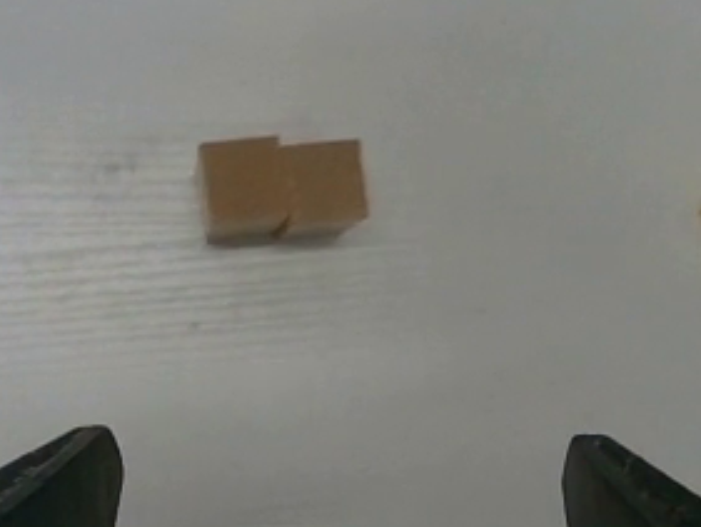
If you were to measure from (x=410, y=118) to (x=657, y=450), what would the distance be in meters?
0.16

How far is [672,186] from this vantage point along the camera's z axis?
0.38 meters

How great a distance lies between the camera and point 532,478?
1.167 feet

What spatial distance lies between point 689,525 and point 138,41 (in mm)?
287

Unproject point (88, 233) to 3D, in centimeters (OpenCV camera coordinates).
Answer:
(-8.9, -1.0, 33.6)

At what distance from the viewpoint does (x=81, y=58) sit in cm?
34.0

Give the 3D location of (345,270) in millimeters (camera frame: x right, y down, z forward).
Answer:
(-1, 3, 350)

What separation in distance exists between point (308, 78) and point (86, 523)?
24.0 centimetres

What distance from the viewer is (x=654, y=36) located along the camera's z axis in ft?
1.24

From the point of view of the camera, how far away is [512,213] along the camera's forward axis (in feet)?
1.19

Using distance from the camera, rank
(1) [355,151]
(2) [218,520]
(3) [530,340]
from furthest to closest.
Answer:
(3) [530,340] → (2) [218,520] → (1) [355,151]

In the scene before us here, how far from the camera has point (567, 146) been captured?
369 millimetres

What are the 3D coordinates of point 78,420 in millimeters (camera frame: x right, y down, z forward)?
(-92, 54, 330)

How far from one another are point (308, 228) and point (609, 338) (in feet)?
0.43

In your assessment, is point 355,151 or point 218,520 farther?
point 218,520

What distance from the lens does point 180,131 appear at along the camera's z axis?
34.4 centimetres

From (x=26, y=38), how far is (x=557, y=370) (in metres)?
0.22

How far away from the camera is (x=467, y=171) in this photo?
36.2 cm

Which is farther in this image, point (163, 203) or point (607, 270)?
point (607, 270)

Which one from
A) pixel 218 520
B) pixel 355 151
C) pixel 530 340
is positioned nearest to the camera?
pixel 355 151

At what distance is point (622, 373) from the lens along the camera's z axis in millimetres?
365

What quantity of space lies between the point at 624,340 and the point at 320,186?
0.14 m

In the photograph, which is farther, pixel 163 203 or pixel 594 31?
pixel 594 31
